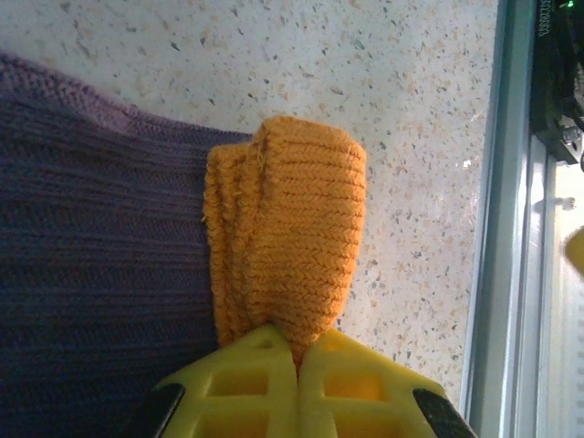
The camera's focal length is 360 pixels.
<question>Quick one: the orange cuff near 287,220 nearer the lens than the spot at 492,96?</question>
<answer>yep</answer>
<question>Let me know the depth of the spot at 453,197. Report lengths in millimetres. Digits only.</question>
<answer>174</answer>
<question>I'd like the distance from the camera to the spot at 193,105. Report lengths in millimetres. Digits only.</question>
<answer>98</answer>
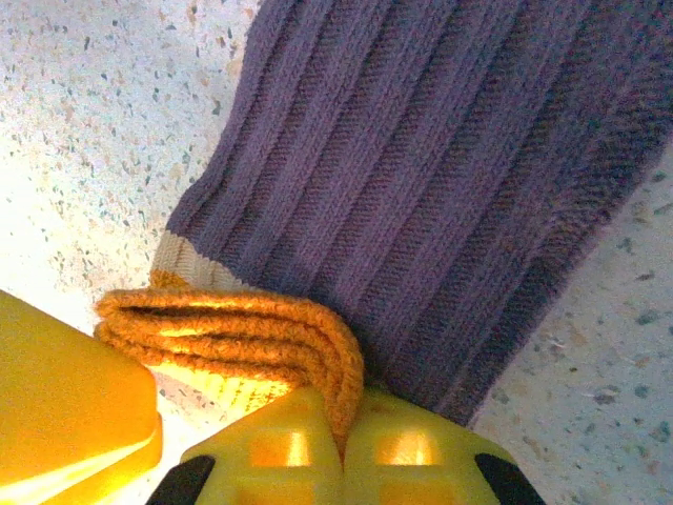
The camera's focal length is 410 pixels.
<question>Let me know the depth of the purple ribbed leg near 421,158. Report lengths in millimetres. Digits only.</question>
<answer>82</answer>
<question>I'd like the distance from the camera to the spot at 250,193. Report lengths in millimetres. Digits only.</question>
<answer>101</answer>
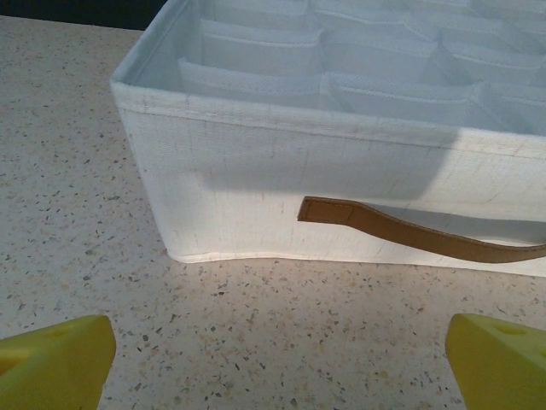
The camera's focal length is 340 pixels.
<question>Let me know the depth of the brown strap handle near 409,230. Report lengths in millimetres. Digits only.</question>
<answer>154</answer>
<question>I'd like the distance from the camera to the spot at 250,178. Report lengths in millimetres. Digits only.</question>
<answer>143</answer>
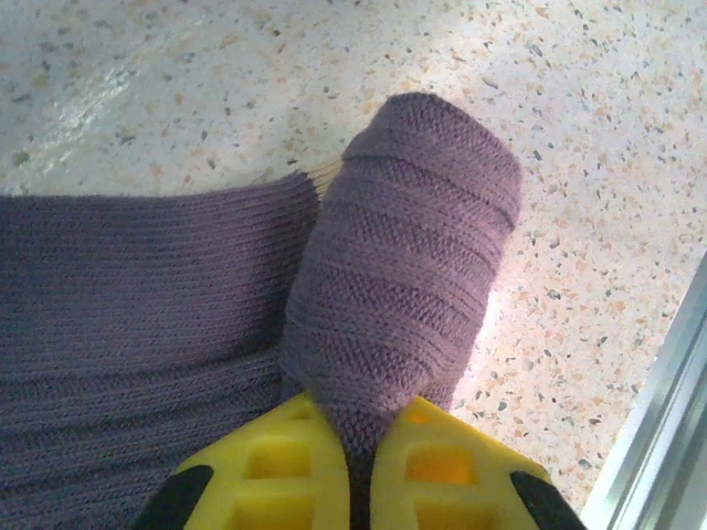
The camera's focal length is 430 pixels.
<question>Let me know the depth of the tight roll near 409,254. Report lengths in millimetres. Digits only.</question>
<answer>80</answer>
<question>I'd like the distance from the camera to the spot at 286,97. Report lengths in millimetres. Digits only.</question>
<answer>127</answer>
